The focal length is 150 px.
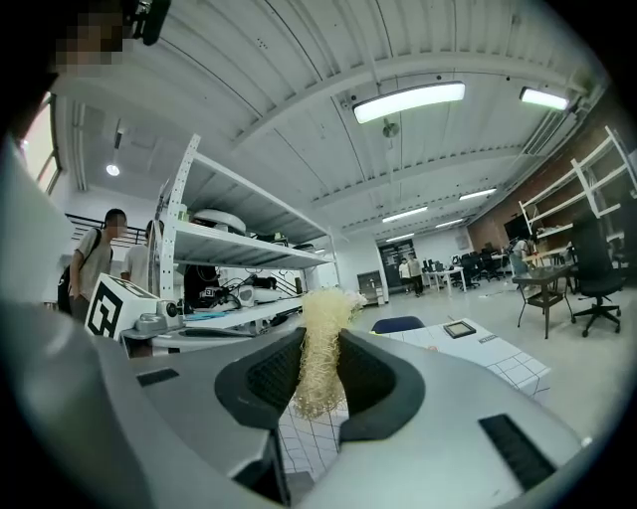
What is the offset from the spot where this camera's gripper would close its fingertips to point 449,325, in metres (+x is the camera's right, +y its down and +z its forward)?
(0.660, 0.303, 0.494)

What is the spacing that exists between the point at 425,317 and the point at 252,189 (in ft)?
11.811

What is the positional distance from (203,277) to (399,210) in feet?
15.727

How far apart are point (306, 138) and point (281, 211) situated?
115.7cm

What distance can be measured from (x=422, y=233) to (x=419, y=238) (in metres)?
0.211

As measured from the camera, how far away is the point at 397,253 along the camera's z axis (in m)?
5.123

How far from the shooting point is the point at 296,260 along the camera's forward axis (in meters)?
1.589

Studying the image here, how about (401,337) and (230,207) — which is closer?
(401,337)

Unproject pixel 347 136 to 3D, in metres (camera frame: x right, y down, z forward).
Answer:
(0.339, -1.640, 1.716)

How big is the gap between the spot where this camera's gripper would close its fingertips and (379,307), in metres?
5.077

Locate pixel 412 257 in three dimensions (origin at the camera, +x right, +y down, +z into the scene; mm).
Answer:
(3157, 41, 4852)

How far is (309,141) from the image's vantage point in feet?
5.640

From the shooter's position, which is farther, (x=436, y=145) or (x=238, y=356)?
(x=436, y=145)

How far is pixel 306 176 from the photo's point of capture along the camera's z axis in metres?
2.387

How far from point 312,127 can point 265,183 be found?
1.198m

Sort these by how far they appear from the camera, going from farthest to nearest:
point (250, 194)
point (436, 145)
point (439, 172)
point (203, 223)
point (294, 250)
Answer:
point (439, 172)
point (436, 145)
point (294, 250)
point (250, 194)
point (203, 223)

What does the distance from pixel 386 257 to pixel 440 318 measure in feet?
10.375

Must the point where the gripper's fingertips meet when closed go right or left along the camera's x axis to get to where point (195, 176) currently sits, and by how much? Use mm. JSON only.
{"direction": "left", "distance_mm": 794}

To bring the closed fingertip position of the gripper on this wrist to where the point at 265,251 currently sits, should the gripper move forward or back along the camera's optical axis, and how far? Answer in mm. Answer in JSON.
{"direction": "forward", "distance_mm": 986}

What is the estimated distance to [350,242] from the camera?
522.5cm

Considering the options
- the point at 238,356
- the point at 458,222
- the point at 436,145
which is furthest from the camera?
the point at 458,222

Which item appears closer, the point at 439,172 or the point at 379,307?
the point at 439,172

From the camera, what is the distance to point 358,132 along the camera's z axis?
1.659 metres

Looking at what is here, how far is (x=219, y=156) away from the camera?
1.496m

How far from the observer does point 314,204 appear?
3130 mm

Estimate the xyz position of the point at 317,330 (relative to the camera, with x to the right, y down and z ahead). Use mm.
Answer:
(-4, 51, 98)

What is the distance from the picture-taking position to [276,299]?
129.5 cm
